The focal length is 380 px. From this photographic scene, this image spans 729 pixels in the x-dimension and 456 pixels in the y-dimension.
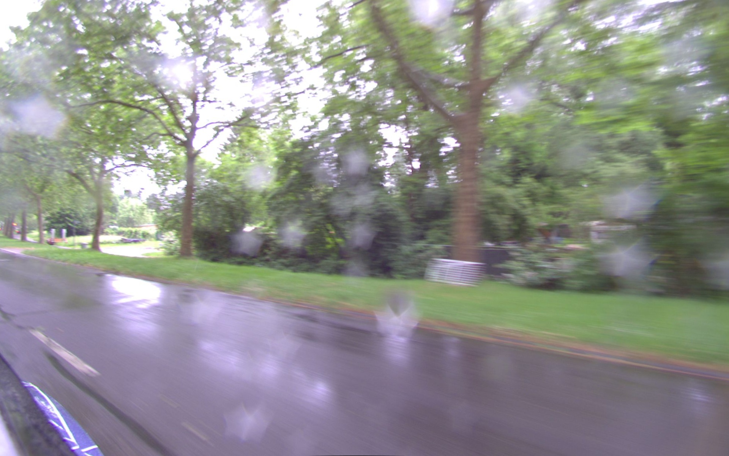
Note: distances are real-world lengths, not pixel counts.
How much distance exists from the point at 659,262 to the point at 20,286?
60.4 ft

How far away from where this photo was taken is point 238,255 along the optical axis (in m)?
26.2

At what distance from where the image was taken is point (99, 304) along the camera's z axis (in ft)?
26.0

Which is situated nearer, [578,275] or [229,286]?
[229,286]

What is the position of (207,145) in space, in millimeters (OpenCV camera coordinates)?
(-7333, -3814, 18295)

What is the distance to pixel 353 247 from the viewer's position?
1832 cm

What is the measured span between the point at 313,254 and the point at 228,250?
793 cm

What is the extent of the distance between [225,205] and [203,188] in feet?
7.35

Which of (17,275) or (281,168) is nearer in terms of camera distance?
(17,275)

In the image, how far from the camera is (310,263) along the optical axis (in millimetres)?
21059

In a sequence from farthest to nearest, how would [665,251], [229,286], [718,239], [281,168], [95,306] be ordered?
[281,168]
[665,251]
[718,239]
[229,286]
[95,306]

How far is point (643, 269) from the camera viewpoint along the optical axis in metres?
10.6

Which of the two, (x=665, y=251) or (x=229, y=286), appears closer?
(x=229, y=286)

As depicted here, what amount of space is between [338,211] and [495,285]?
11.5 m

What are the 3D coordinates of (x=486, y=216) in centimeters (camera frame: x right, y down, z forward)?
(736, -57, 2177)

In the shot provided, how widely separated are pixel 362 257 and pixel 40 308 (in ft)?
40.7

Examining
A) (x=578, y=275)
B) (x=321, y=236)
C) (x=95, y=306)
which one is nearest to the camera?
(x=95, y=306)

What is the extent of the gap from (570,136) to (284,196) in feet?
64.0

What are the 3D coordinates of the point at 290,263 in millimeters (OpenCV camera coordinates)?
(-3989, 2080, 22003)

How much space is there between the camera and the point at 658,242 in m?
11.4

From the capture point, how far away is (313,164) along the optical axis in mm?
23316

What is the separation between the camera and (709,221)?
1005 centimetres

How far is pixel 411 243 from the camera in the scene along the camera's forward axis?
1821 centimetres
